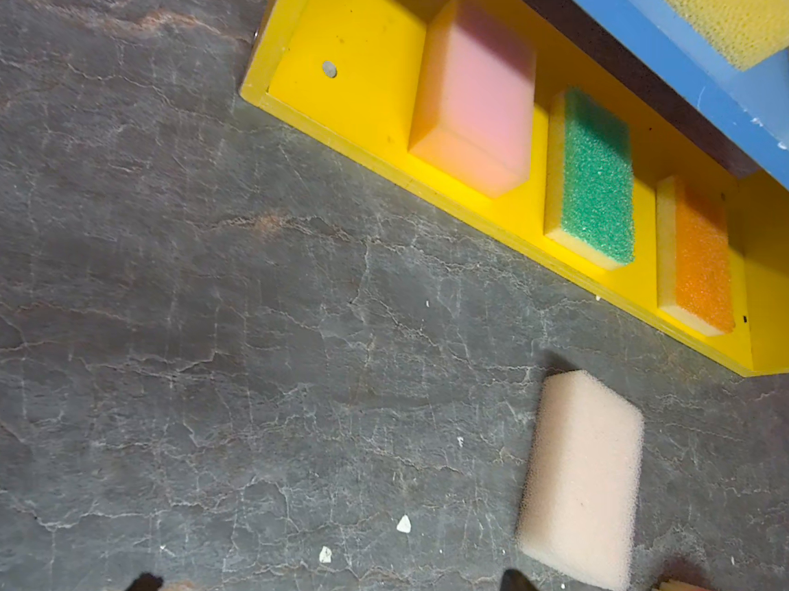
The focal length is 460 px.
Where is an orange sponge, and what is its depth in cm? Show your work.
Pixel: (692, 219)
Endpoints: (688, 187), (697, 331)
Size in pixels = sqrt((697 - 688)^2 + (331 - 187)^2) = 144 px
Actual size ≈ 11.7 cm
Depth = focal length * actual size / size in pixels = 460 * 11.7 / 144 = 37.4 cm
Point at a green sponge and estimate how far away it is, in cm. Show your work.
Pixel: (587, 208)
Endpoints: (589, 98), (589, 260)
Size in pixels = 260 - 98 = 162 px
Actual size ≈ 12.0 cm
Depth = focal length * actual size / size in pixels = 460 * 12.0 / 162 = 34.1 cm
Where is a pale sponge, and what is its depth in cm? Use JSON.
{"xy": [582, 479], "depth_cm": 28.1}
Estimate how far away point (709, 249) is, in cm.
39.3
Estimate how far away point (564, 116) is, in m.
0.342
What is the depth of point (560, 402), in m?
0.298
